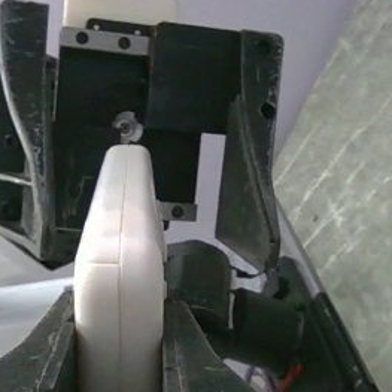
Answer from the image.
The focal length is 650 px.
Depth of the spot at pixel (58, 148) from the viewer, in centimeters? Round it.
30 cm

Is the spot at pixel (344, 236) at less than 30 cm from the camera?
No

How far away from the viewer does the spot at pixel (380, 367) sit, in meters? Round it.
0.46 m

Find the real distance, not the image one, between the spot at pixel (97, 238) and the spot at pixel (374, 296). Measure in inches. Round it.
16 in

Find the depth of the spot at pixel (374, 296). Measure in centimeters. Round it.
49 cm

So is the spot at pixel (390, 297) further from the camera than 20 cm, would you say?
Yes

